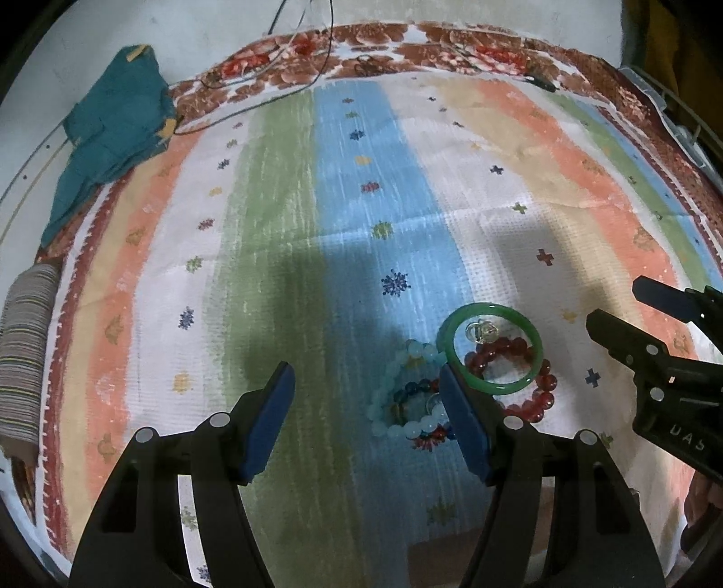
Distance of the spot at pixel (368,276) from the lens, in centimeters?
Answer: 22.3 centimeters
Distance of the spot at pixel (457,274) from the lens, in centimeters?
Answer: 21.4 centimeters
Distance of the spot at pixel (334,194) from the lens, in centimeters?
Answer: 26.9 centimeters
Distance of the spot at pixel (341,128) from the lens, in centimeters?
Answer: 33.1 centimeters
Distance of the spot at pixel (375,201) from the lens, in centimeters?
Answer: 25.8 centimeters
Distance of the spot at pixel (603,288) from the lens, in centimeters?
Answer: 19.3 centimeters
